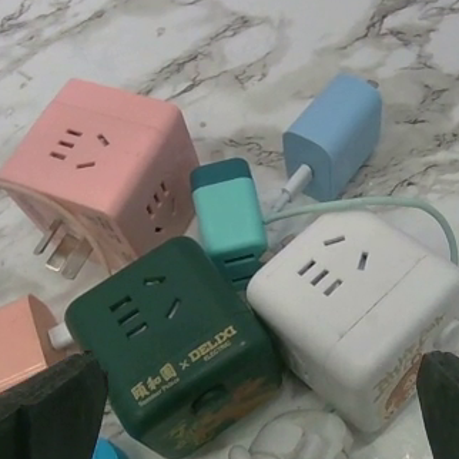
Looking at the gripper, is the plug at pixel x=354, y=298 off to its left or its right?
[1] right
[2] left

1

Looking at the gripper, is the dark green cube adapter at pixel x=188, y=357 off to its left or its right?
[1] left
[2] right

1

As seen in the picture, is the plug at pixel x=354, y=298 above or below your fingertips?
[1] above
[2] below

1

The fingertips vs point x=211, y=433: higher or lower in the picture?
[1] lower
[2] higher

2

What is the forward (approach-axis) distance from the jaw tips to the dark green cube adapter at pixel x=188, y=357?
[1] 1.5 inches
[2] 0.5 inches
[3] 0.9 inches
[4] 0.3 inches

3

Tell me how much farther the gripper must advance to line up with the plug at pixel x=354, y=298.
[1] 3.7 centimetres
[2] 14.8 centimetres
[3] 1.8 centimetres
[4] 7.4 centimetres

1

